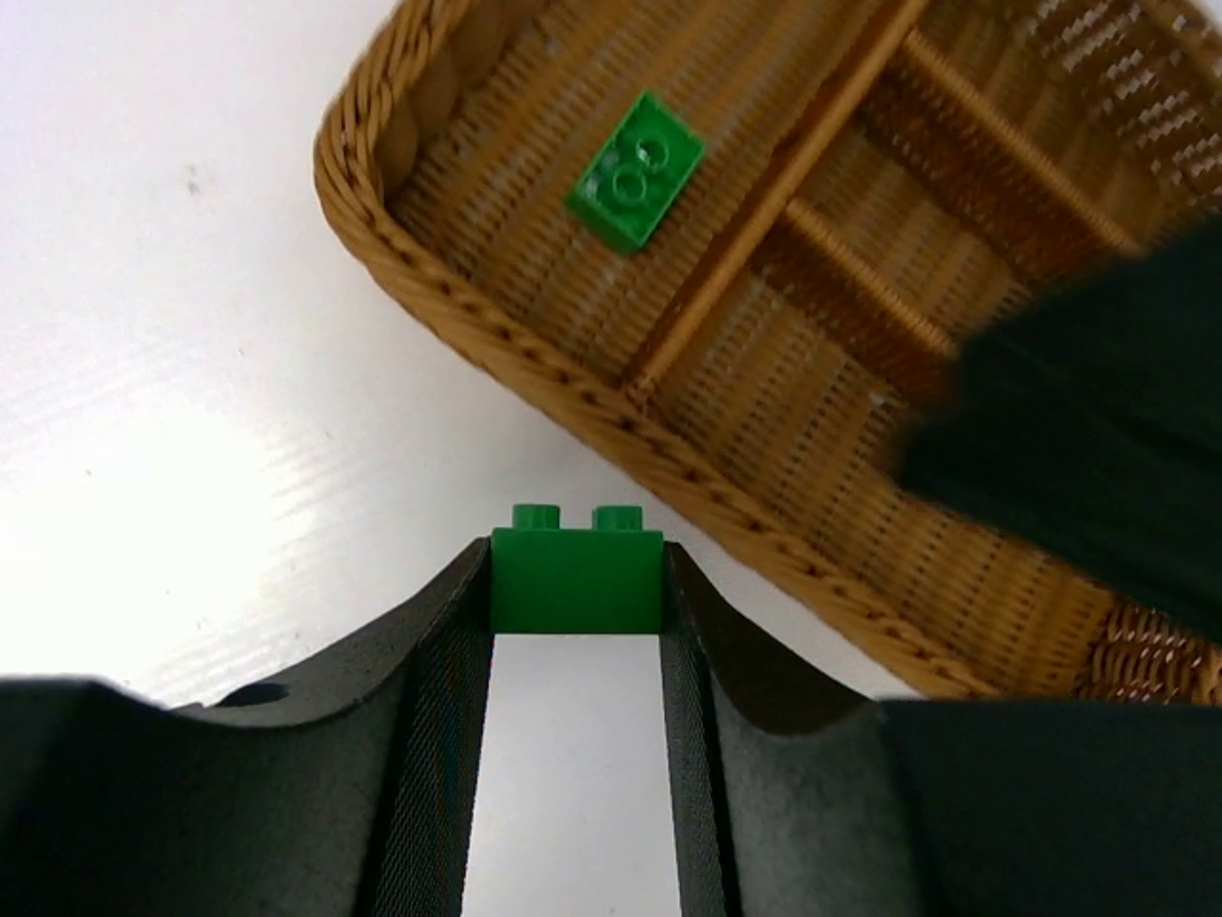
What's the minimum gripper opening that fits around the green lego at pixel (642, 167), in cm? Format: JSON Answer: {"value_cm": 3.1}
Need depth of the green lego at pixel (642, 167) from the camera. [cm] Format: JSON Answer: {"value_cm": 26.8}
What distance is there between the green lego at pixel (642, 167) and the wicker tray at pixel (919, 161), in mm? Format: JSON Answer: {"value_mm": 131}
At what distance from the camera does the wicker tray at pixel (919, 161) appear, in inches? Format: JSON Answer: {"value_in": 12.4}
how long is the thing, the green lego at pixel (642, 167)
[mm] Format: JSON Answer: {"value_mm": 50}
